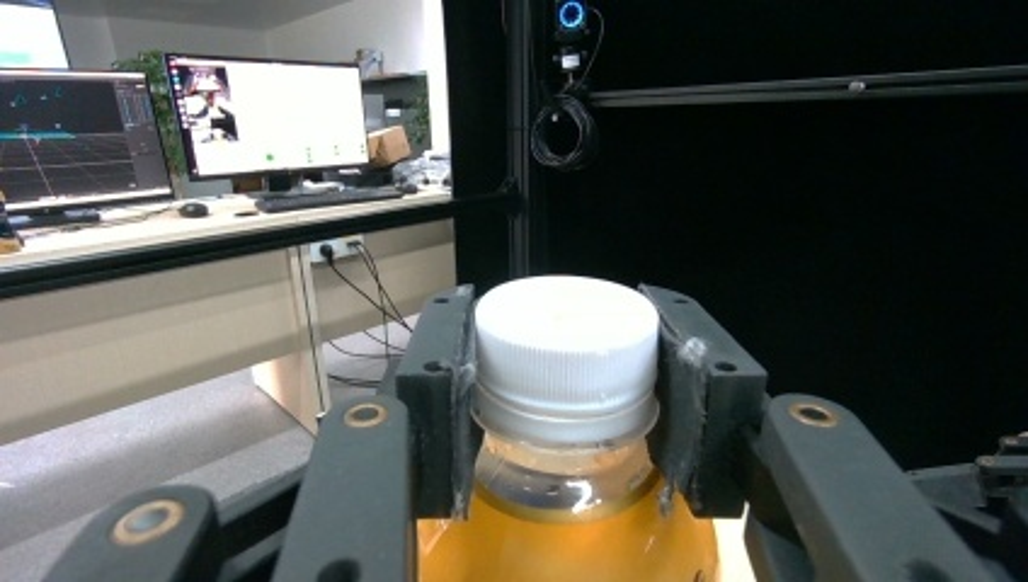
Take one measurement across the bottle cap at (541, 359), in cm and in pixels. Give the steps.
Physical size ≈ 2.9 cm
Endpoints: (479, 358), (656, 363)
Size in the image = √((656 - 479)² + (363 - 358)²) = 177 px
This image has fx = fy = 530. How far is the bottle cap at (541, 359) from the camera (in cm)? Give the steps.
Depth = focal length · physical size / size in the image = 530 · 2.9 / 177 = 8.7 cm
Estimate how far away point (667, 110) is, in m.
1.153
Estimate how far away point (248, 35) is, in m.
5.039
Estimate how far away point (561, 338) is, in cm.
8.2
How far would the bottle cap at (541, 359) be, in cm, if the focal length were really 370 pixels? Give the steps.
Depth = focal length · physical size / size in the image = 370 · 2.9 / 177 = 6.1 cm
